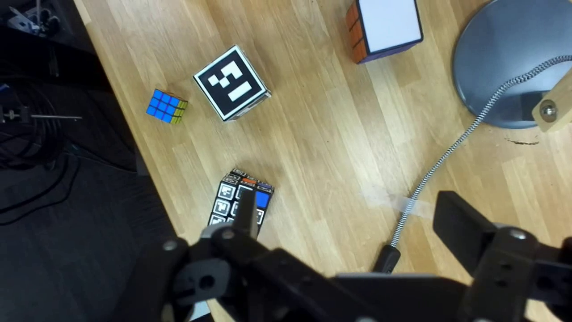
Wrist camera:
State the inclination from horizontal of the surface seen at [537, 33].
1°.
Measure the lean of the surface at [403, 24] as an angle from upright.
84°.
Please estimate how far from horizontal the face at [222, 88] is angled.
1°.
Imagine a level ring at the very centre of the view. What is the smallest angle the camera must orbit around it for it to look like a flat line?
82°.
